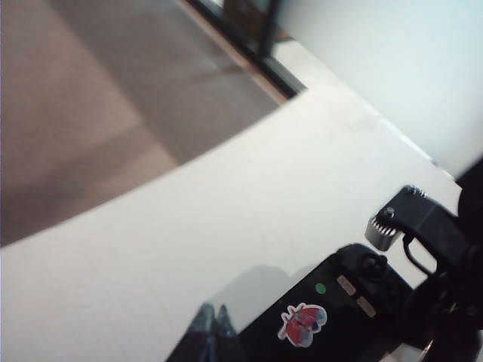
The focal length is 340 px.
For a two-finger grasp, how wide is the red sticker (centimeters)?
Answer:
~3.4 centimeters
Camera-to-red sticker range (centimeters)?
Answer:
~29.9 centimeters
